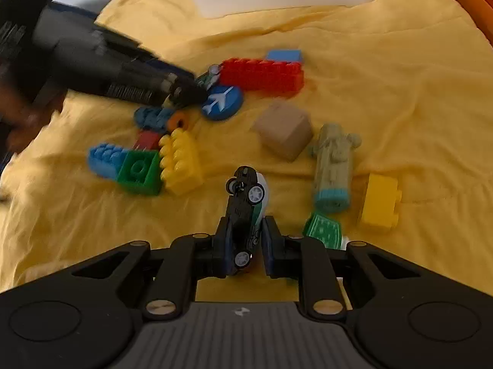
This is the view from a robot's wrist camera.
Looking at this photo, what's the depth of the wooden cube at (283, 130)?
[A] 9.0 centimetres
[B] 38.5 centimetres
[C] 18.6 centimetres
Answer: [C] 18.6 centimetres
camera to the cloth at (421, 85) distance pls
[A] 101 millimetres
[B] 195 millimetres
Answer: [B] 195 millimetres
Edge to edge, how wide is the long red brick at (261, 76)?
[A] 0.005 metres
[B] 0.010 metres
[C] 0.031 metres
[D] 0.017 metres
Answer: [C] 0.031 metres
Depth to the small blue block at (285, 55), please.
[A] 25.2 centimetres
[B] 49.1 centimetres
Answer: [A] 25.2 centimetres
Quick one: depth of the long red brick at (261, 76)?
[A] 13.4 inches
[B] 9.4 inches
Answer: [B] 9.4 inches
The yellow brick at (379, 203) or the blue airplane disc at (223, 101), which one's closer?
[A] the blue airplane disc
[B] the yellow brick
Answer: [B] the yellow brick
